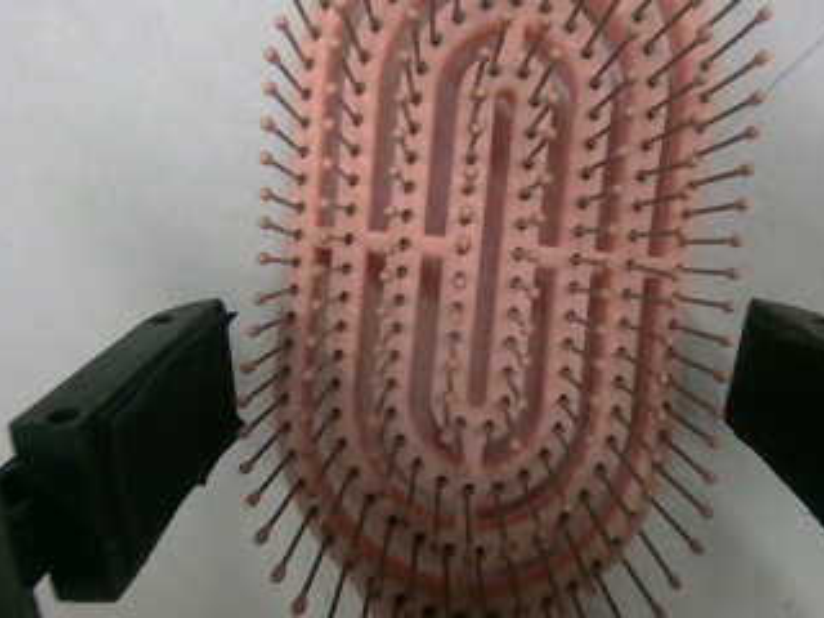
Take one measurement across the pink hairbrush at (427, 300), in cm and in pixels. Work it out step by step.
Real size: about 7.1 cm
Opposite edges: (277, 289), (688, 320)
Size in the image = sqrt((688 - 277)^2 + (320 - 289)^2) = 412 px
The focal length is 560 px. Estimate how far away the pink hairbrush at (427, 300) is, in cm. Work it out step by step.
Depth = focal length * real size / size in the image = 560 * 7.1 / 412 = 9.7 cm
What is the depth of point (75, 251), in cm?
10.6
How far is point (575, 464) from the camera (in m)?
0.093
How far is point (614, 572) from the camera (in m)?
0.109
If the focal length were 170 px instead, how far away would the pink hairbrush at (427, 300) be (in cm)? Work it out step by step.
Depth = focal length * real size / size in the image = 170 * 7.1 / 412 = 2.9 cm
